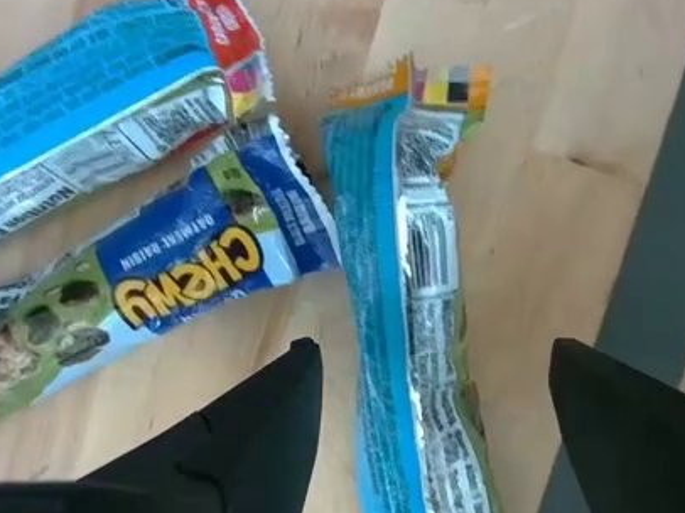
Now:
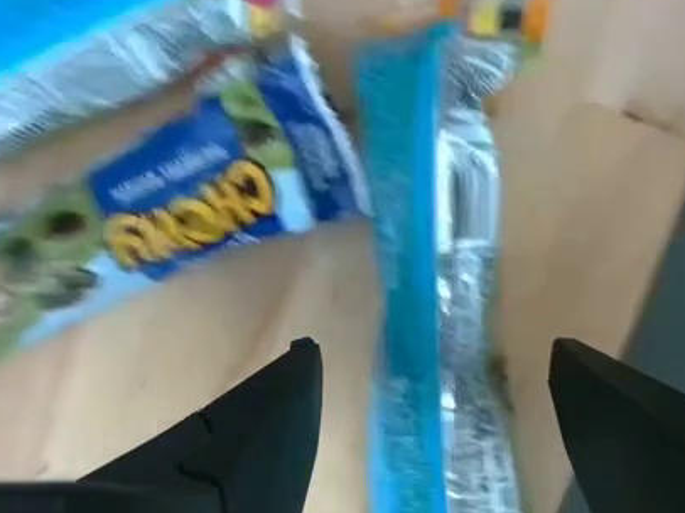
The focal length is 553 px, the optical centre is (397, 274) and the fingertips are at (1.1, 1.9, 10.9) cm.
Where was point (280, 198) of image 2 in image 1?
[265, 256]
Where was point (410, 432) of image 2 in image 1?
[390, 458]
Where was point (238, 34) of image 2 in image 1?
[221, 116]
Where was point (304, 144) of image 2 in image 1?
[283, 207]
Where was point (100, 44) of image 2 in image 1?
[101, 133]
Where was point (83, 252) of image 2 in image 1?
[96, 314]
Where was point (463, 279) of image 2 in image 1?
[428, 323]
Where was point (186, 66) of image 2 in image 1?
[176, 144]
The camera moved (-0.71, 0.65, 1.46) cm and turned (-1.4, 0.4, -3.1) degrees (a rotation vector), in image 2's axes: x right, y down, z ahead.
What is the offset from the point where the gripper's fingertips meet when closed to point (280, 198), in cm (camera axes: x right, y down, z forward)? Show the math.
Match in image 1: (265, 256)
Lens distortion: small
Corrected for the turn = (265, 256) rotated by (1.4, -0.4, 3.1) degrees = (262, 235)
Parallax in y = 235 - 198 = 37 px
Pixels from centre = 235 - 274 = -39 px
Depth = (focal length × move down - pixels from centre × move ahead) / parallax = (553 × 0.65 - (-39) × 1.46) / 37 = (359.45 - (-56.94)) / 37 = 416.39 / 37 = 11.3 cm
Right of the camera = (x - centre x) × depth / focal length = (280 - 397) × 11.3 / 553 = -2.4 cm
Down from the camera = (y - centre y) × depth / focal length = (198 - 274) × 11.3 / 553 = -1.6 cm
Offset = (right, down, depth) - fingertips = (-2.4, -1.6, 11.3) - (1.1, 1.9, 10.9) = (-3.5, -3.5, 0.4) cm
Would the fingertips close on that exact spot? no
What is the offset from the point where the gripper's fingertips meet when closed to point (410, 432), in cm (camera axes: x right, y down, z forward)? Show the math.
Match in image 1: (390, 458)
Lens distortion: small
Corrected for the turn = (390, 458) rotated by (1.4, -0.4, 3.1) degrees = (377, 442)
Parallax in x = 377 - 410 = -33 px
Pixels from centre = 377 - 397 = -20 px
Depth = (focal length × move right - pixels from centre × move ahead) / parallax = (553 × (-0.71) - (-20) × 1.46) / (-33) = (-392.63 - (-29.2)) / (-33) = -363.43 / (-33) = 11.0 cm
Right of the camera = (x - centre x) × depth / focal length = (410 - 397) × 11.0 / 553 = 0.3 cm
Down from the camera = (y - centre y) × depth / focal length = (432 - 274) × 11.0 / 553 = 3.1 cm
Offset = (right, down, depth) - fingertips = (0.3, 3.1, 11.0) - (1.1, 1.9, 10.9) = (-0.8, 1.2, 0.1) cm
Would the fingertips close on that exact spot? maybe
